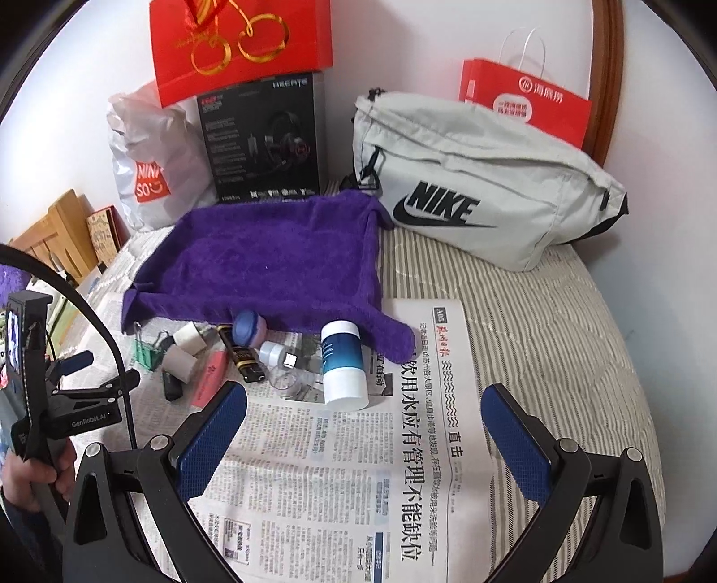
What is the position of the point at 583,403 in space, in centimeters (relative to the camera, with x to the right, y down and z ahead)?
(24.0, 10.8, 21.7)

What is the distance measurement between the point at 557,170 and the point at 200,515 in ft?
1.663

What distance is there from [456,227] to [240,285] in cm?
28.8

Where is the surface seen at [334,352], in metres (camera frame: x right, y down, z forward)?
(-0.025, 0.039, 0.228)

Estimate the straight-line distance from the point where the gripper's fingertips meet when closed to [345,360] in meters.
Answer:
0.095

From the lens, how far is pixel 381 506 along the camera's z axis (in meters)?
0.168

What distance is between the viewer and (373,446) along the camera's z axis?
7.92 inches

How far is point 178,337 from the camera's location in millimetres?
244

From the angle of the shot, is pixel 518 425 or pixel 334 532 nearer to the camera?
pixel 518 425

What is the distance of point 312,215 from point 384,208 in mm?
109

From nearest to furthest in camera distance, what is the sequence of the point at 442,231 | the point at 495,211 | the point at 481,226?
the point at 495,211 → the point at 481,226 → the point at 442,231

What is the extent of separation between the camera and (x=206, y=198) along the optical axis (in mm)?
457

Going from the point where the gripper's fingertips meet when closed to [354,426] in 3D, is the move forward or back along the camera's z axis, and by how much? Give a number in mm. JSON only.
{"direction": "forward", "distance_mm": 88}

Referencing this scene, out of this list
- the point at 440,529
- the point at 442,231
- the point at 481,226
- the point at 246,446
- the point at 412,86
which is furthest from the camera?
the point at 412,86

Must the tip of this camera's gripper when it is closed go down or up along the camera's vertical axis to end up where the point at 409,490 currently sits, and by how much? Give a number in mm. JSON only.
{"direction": "down", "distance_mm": 104}

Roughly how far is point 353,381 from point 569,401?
23.1cm

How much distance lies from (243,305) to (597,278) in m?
0.669

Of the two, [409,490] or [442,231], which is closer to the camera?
[409,490]

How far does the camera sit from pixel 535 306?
0.306 meters

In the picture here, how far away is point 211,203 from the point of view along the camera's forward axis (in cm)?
47.0

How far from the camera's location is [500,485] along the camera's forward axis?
0.173m

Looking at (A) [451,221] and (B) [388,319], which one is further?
(A) [451,221]

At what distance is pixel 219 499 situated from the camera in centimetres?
16.1

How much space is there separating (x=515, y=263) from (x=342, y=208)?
10.26 inches

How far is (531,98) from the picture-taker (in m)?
0.289

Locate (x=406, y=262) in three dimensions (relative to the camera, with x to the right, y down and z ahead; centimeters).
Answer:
(5.6, -5.7, 35.7)

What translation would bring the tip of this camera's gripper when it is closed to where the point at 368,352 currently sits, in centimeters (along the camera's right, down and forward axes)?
(0.3, 1.0, 13.7)
